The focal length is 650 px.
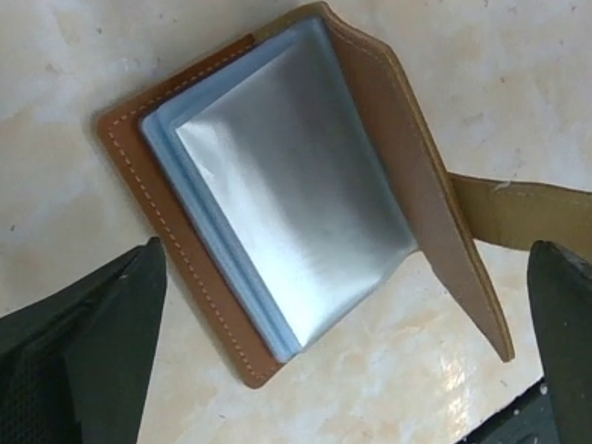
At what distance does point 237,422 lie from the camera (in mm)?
228

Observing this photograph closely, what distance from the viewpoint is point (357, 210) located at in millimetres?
227

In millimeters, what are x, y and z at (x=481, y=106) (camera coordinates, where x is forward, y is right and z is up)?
(271, 79, 49)

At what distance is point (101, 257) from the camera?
19.5cm

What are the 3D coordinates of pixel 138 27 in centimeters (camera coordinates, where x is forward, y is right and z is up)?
(19.0, -4.6, 5.7)

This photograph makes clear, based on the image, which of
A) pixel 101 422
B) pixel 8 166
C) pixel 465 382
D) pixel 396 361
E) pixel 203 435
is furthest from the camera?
pixel 465 382

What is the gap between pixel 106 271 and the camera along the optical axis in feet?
0.415

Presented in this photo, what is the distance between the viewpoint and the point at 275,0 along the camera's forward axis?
0.212 m

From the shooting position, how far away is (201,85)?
0.194m

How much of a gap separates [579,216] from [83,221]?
0.133m

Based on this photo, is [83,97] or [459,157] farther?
[459,157]

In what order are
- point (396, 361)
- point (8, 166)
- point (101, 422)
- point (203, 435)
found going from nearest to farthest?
1. point (101, 422)
2. point (8, 166)
3. point (203, 435)
4. point (396, 361)

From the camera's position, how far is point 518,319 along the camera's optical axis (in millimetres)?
305

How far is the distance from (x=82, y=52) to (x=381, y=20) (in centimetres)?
10.9

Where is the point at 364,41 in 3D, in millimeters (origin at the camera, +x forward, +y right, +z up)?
(180, 19, 51)

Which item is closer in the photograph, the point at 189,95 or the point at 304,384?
the point at 189,95

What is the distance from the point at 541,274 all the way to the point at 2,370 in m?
0.103

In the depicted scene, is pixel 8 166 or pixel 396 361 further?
pixel 396 361

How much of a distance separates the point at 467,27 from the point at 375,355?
0.138 metres

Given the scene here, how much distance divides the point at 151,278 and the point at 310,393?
0.120 metres

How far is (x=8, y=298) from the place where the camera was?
0.183 m

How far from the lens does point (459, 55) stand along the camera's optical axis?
26.0 centimetres
